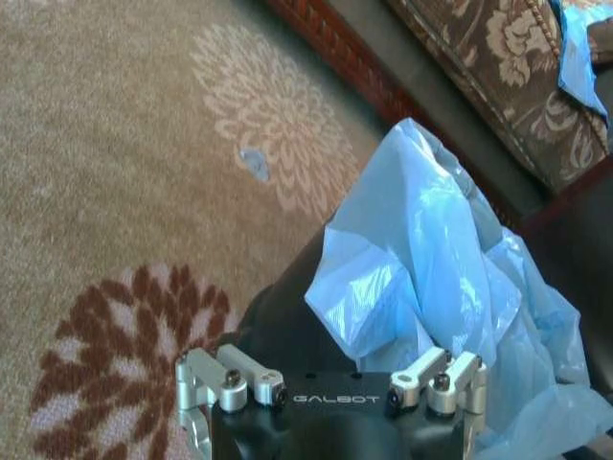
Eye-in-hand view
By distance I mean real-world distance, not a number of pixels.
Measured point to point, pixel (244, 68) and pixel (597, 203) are 71.6 centimetres apart.
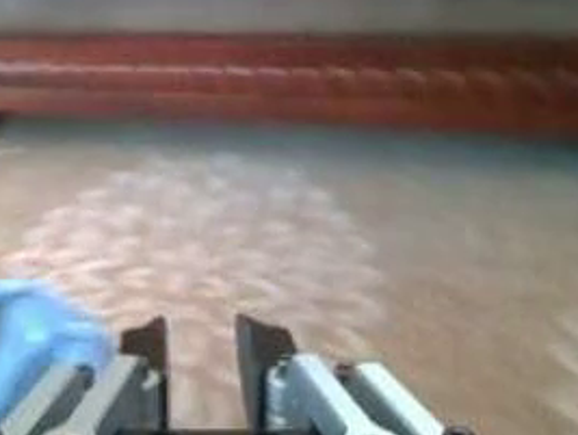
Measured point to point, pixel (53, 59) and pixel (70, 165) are 13.8 centimetres apart.
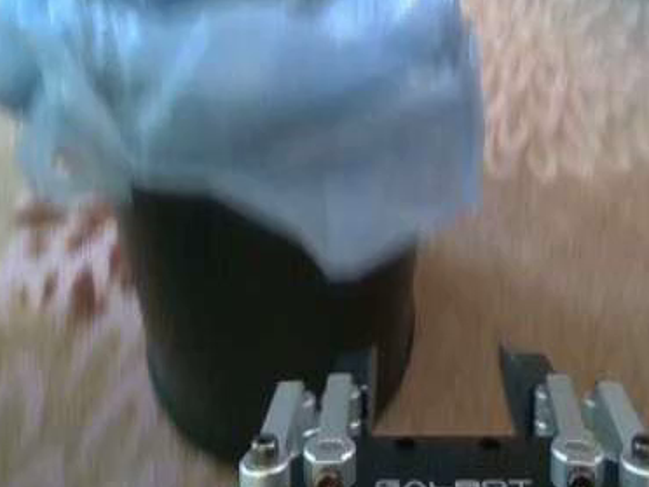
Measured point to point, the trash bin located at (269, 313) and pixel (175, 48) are 14.1 centimetres apart.
